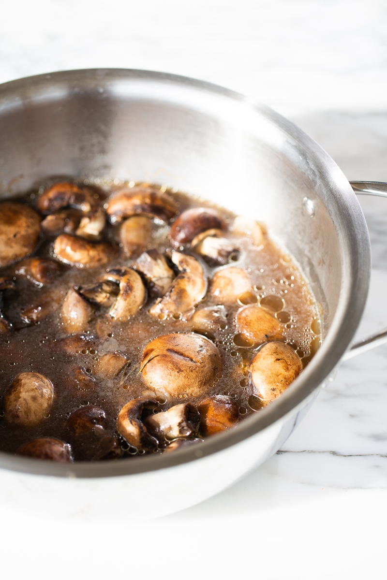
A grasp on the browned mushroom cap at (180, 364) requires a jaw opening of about 0.04 m.
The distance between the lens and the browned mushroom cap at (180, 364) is 0.45 m.
